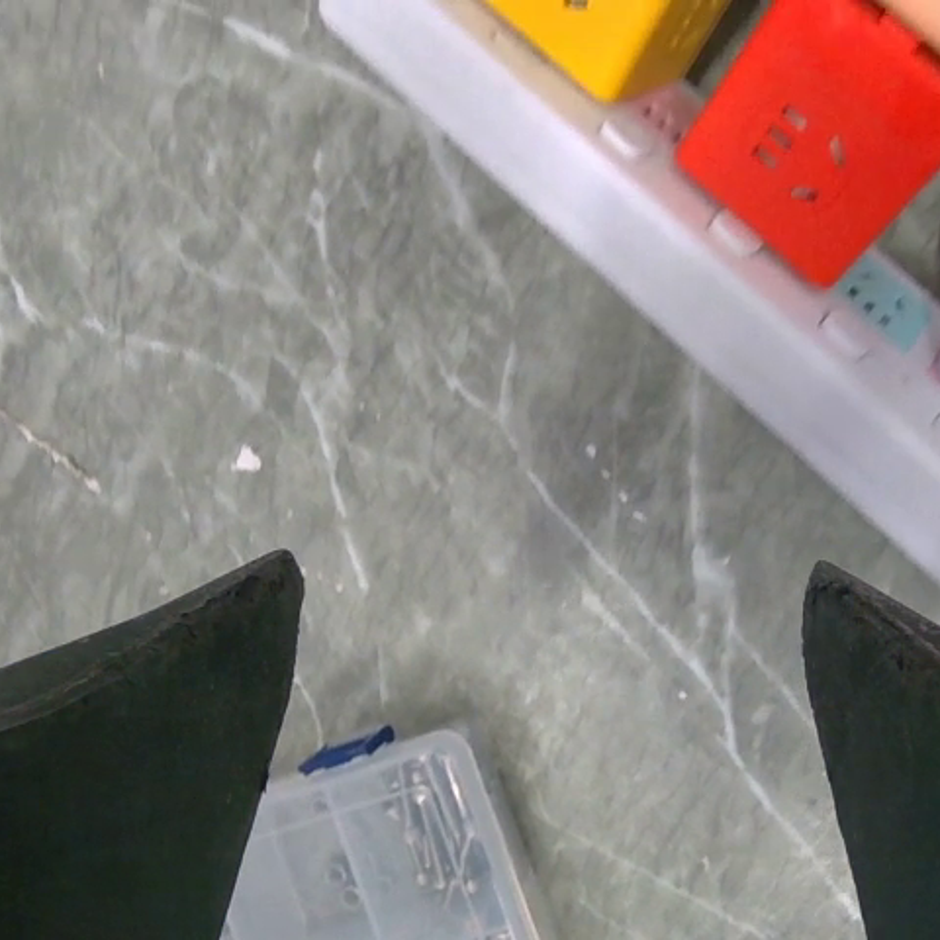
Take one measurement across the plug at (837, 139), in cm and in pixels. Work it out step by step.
Real size ≈ 5.7 cm
Edges: (737, 61), (911, 197)
Size in the image = √((911 - 737)² + (197 - 61)²) = 221 px
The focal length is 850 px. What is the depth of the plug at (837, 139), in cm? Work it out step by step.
Depth = focal length · real size / size in the image = 850 · 5.7 / 221 = 21.9 cm
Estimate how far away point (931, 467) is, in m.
0.223
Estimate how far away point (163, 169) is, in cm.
33.4
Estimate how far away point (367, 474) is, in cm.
32.5
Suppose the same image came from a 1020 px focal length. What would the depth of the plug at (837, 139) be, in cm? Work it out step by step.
Depth = focal length · real size / size in the image = 1020 · 5.7 / 221 = 26.3 cm
